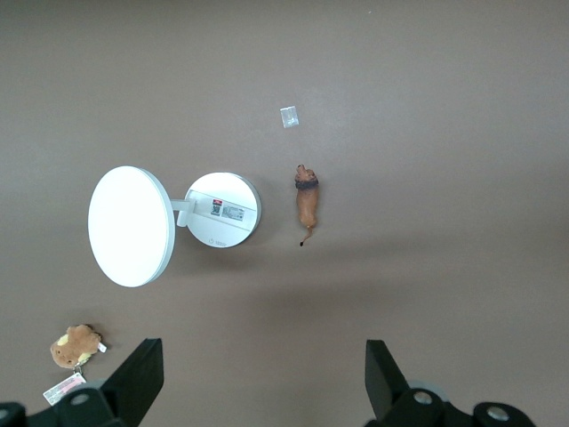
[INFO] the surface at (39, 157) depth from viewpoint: 58.3 cm
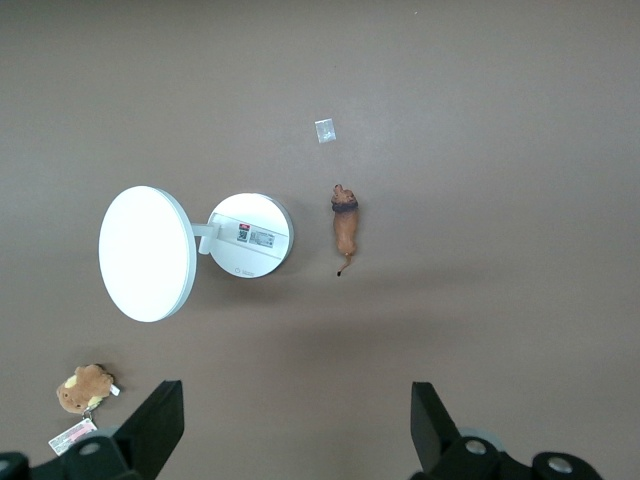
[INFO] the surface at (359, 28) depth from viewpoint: 52.0 cm
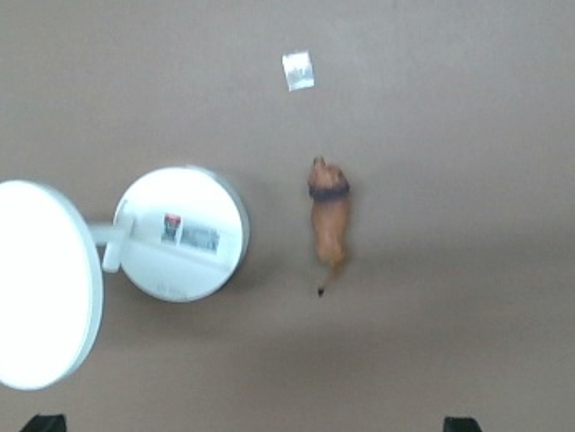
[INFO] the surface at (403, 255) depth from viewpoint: 58.0 cm
